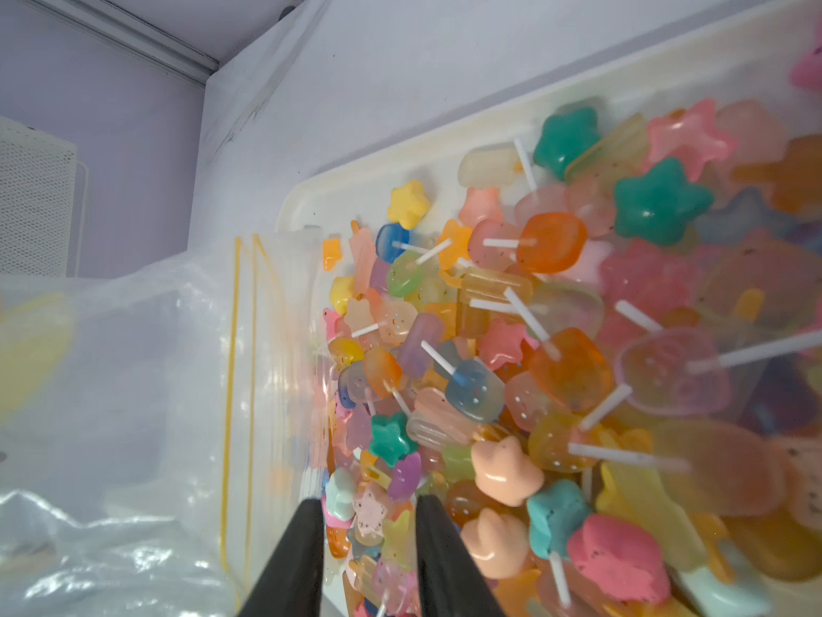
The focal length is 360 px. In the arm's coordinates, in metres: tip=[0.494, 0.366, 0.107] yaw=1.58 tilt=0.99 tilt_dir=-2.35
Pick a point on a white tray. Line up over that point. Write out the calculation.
White tray: pixel (731, 61)
Spot straight below the gripper: (473, 480)
Gap right in the picture ≈ 0.080 m
Gap up in the picture ≈ 0.119 m
Picture right, in the arm's axes = (cos(yaw), sin(yaw)) = (cos(1.58), sin(1.58)) = (-0.009, 1.000)
Picture up, in the arm's axes = (-sin(yaw), cos(yaw)) = (-1.000, -0.009)
Move = gap right * picture right + gap up * picture up = 0.080 * (-0.009, 1.000) + 0.119 * (-1.000, -0.009) = (-0.120, 0.079) m
Goal = tip + move = (0.494, 0.366) + (-0.120, 0.079) = (0.374, 0.445) m
Distance to move = sqrt((-0.120)^2 + 0.079^2) = 0.144 m
Lined up to begin with (within 0.02 m)? 0.144 >= 0.02, so no
